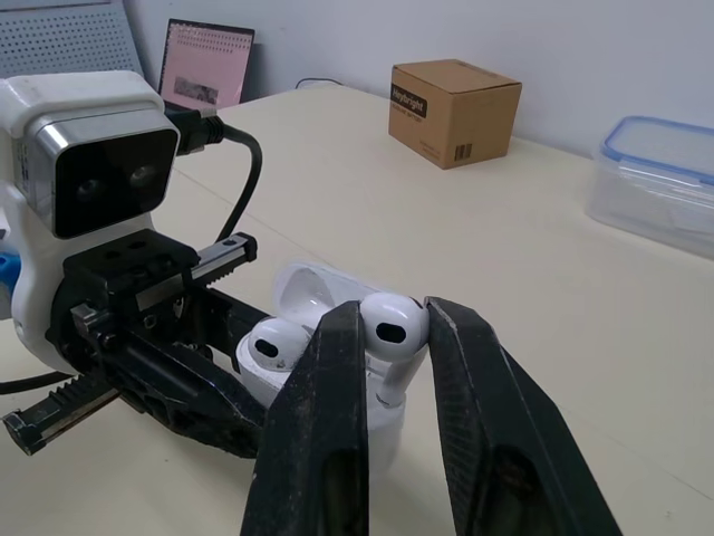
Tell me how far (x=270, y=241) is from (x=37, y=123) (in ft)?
1.000

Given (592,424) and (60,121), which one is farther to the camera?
(592,424)

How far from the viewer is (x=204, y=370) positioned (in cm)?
12.5

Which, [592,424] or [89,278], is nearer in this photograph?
[89,278]

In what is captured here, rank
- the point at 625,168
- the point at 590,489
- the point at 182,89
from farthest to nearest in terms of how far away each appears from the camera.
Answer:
1. the point at 182,89
2. the point at 625,168
3. the point at 590,489

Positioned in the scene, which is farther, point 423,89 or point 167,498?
point 423,89

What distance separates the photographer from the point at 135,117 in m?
0.127

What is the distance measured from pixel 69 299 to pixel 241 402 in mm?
77

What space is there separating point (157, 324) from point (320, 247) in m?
0.261

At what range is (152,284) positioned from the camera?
14.5 centimetres

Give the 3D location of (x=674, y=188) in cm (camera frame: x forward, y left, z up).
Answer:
(39.2, -28.9, 7.6)

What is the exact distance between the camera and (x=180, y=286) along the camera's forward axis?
0.518 feet

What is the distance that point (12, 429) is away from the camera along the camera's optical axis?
0.132m

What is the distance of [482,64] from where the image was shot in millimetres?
618

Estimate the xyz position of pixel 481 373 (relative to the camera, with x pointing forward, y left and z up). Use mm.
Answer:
(69, -19, -16)

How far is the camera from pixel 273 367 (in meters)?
0.123

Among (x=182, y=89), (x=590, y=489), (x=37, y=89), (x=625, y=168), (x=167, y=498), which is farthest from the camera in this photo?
(x=182, y=89)

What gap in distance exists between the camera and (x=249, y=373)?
0.123 meters

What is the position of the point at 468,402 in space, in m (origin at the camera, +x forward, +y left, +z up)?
(0.066, -0.017, -0.020)

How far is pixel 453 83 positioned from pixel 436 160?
0.093m

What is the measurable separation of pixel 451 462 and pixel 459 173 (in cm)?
50.5

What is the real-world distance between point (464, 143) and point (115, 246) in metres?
0.468

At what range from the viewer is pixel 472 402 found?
0.065m
